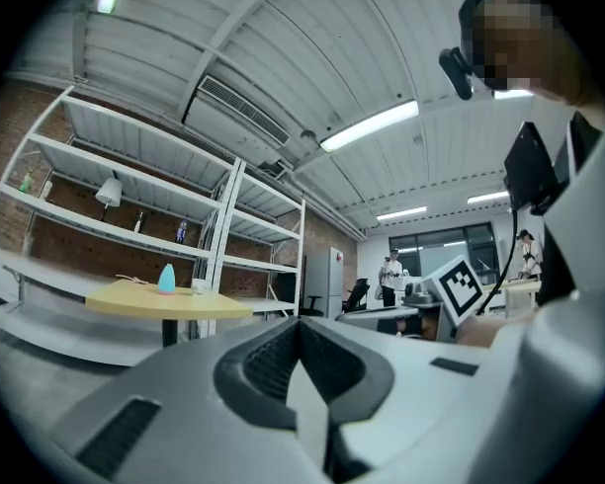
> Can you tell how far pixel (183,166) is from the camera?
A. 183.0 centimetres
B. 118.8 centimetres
B
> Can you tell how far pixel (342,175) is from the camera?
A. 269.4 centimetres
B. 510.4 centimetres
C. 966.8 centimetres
A
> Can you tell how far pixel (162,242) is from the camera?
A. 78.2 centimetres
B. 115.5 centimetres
A
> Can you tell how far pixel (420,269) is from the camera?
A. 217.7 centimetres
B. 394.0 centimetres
B
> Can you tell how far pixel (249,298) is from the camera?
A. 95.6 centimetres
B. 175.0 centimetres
B
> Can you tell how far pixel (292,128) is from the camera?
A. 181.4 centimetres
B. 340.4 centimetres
A
